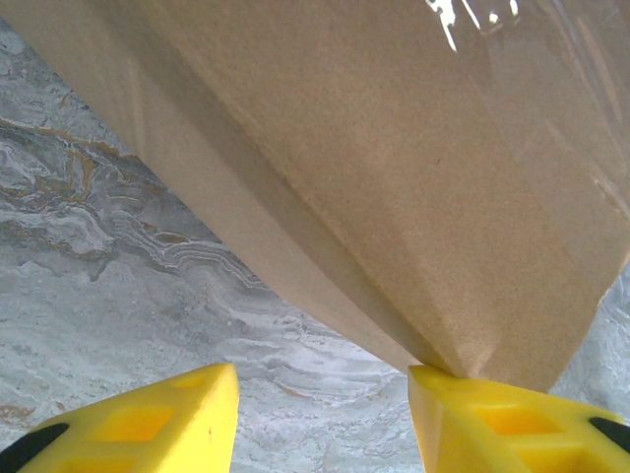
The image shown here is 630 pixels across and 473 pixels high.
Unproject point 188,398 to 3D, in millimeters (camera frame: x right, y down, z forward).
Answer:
(-24, 30, 71)

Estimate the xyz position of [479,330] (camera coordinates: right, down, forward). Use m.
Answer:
(0.035, 0.020, 0.083)

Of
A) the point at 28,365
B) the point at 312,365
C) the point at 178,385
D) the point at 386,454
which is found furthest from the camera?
the point at 386,454

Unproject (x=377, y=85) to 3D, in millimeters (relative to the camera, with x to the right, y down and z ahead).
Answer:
(11, -29, 74)

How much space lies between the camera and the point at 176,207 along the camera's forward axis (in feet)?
0.681

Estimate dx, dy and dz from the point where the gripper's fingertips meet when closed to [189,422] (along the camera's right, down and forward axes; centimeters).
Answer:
(-2.3, -0.4, -2.9)

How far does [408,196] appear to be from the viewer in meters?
0.077

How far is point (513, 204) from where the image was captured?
87 millimetres

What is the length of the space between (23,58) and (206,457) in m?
0.204

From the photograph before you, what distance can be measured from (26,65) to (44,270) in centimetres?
9.7

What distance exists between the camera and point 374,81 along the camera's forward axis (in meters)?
0.073

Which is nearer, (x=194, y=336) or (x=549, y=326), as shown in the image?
(x=549, y=326)

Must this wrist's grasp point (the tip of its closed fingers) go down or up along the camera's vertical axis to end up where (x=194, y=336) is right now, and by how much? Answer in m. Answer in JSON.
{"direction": "down", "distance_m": 0.020}

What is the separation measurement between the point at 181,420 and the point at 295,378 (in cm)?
18.1

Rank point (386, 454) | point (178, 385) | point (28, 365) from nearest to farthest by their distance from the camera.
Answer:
1. point (178, 385)
2. point (28, 365)
3. point (386, 454)

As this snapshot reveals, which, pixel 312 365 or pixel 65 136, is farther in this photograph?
pixel 312 365

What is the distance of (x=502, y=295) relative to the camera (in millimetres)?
85

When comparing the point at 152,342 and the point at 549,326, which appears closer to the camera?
the point at 549,326

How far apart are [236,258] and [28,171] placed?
0.108 metres

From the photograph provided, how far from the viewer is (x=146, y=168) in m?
0.201

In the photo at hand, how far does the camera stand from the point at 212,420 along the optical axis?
0.073m

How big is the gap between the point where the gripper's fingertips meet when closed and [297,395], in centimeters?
15.8

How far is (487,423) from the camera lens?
0.213 ft

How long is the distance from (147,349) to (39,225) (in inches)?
3.16

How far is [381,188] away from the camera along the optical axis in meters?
0.075

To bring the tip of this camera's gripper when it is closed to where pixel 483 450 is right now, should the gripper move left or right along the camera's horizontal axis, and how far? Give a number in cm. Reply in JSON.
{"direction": "right", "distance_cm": 2.3}
